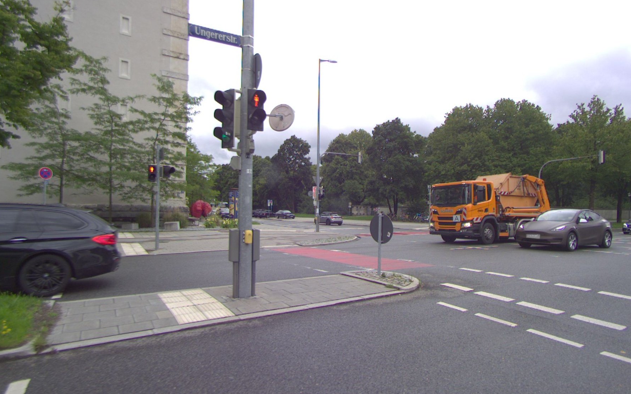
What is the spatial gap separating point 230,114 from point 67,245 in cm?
348

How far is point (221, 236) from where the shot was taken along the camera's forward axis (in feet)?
56.1

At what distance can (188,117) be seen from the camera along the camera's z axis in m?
22.1

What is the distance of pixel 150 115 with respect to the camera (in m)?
24.1

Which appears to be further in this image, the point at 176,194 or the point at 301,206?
the point at 301,206

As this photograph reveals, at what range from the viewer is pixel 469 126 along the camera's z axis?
151 ft

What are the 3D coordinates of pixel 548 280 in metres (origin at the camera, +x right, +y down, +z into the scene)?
(4.55, 1.56, 6.86)

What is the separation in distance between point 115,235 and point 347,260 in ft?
18.7

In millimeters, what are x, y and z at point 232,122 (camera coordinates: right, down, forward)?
(-1331, -1153, 5642)

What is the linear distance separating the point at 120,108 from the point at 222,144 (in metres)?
21.9

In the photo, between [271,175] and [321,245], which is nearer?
[321,245]

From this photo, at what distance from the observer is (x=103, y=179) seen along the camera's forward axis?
65.4 feet

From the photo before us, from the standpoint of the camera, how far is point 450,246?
13.9 metres

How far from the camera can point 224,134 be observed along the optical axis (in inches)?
209

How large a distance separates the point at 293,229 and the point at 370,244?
10625 mm

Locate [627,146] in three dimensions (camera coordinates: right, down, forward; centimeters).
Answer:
(2948, -458, 3321)

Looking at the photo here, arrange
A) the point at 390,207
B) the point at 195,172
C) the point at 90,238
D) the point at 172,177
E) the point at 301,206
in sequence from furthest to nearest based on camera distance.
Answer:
the point at 301,206, the point at 390,207, the point at 195,172, the point at 172,177, the point at 90,238

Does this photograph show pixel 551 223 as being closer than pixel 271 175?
Yes

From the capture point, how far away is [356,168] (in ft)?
212

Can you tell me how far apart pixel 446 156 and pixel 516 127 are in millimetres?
8187

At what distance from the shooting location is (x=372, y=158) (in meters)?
49.5

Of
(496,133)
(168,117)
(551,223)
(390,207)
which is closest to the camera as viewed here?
(551,223)

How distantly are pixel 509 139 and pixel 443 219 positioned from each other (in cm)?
2973
